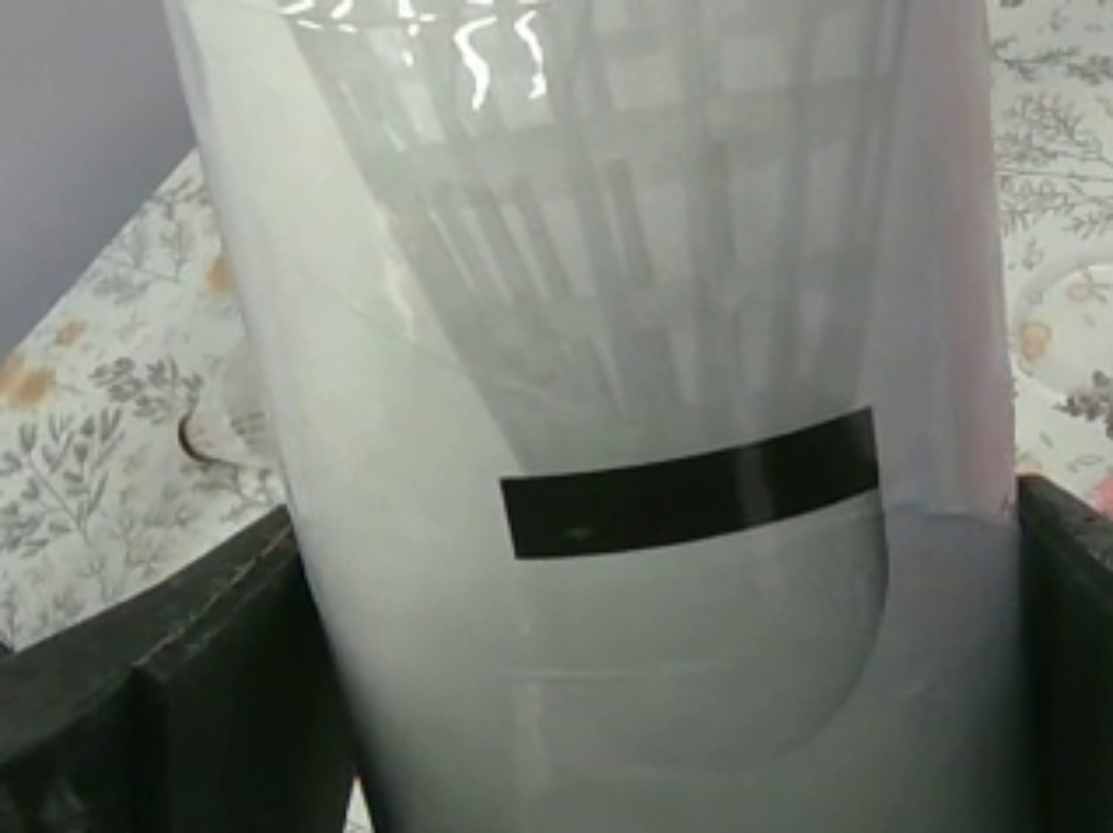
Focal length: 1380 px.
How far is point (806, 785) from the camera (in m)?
0.097
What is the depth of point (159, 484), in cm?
67.5
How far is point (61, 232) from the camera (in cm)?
84.7
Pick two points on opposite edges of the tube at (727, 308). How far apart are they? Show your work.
Physical span ≈ 5.4 cm
Opposite edges: (252, 340), (996, 291)
Apparent span = √((996 - 252)² + (340 - 291)²) = 746 px
